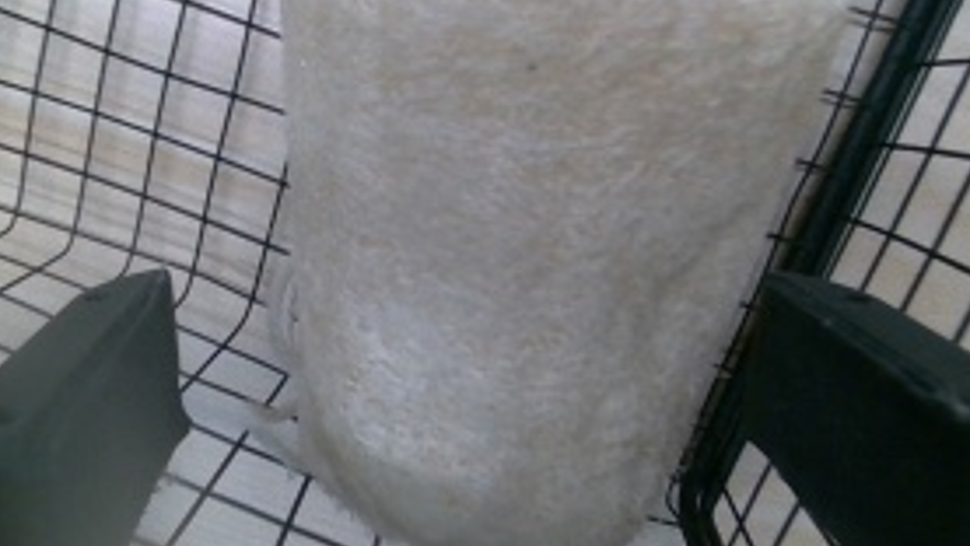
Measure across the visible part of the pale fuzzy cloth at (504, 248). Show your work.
Actual size ≈ 5.4 cm
Endpoints: (292, 217), (742, 283)
Size in pixels = sqrt((742 - 292)^2 + (283 - 217)^2) = 455 px
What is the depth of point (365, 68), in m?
0.08
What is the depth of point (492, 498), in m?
0.09
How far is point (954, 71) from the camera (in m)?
0.12
